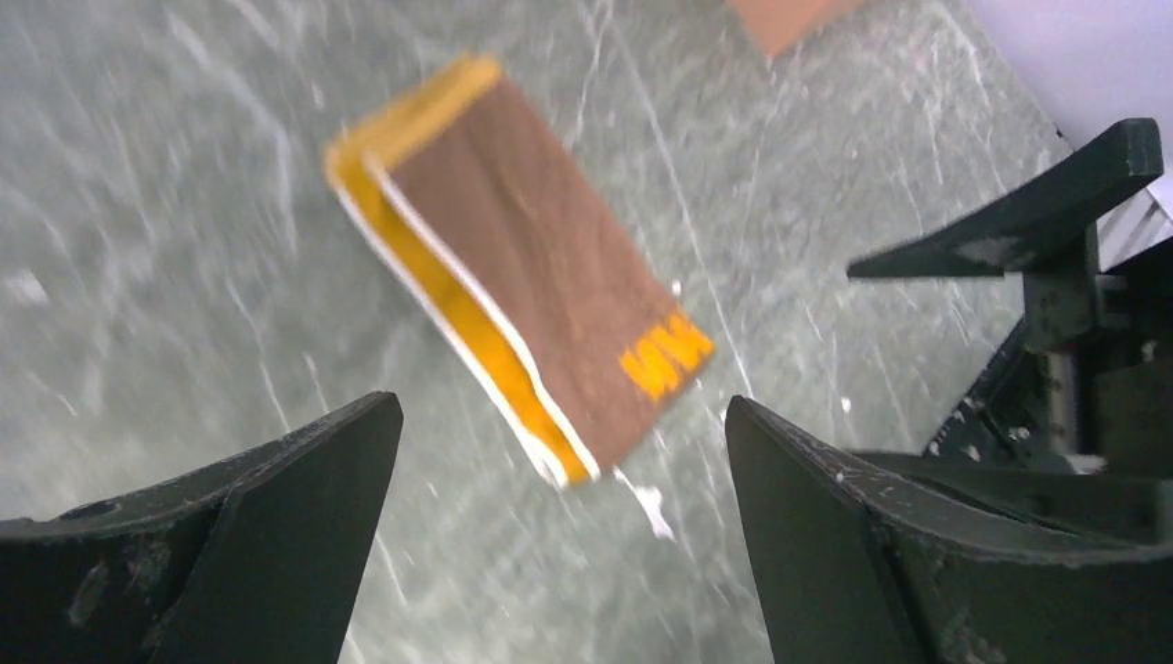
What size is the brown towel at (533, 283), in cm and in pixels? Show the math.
True size ~ 24.9 cm
Edge pixels: (398, 103), (645, 433)
Apparent size = sqrt((645 - 398)**2 + (433 - 103)**2) = 412 px
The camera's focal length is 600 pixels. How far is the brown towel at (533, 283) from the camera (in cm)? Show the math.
Distance = focal length * true size / apparent size = 600 * 24.9 / 412 = 36.3 cm
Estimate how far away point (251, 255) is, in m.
0.332
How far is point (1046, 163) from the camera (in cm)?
59.9
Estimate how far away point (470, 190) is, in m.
0.360
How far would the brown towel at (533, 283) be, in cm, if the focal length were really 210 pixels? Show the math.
Distance = focal length * true size / apparent size = 210 * 24.9 / 412 = 12.7 cm
